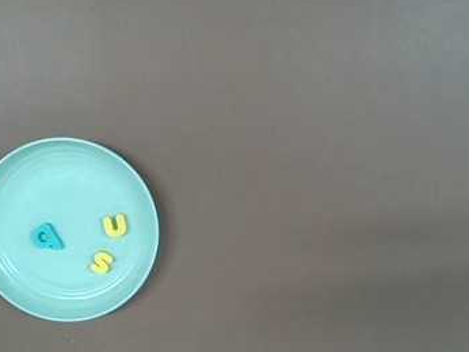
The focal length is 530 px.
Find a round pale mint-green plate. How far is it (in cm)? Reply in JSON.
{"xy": [65, 183], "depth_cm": 56.3}
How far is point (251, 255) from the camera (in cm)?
57.8
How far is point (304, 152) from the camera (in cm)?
56.1
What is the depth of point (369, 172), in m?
0.563
